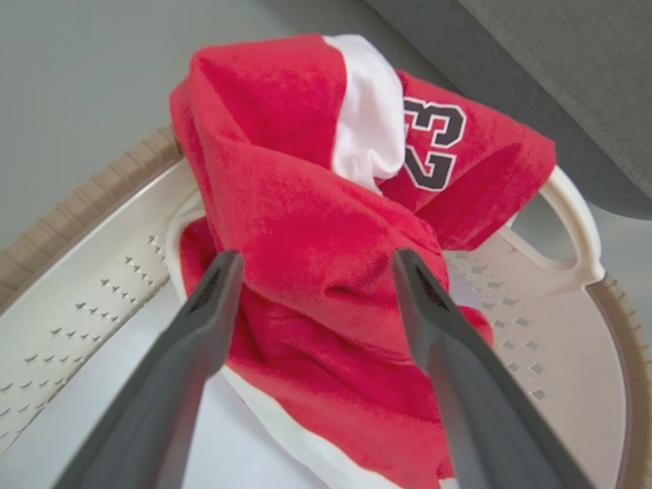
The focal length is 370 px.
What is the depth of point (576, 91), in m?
0.23
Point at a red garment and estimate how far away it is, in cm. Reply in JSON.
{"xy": [355, 373], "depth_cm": 15.6}
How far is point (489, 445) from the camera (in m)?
0.06
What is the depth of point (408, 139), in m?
0.13
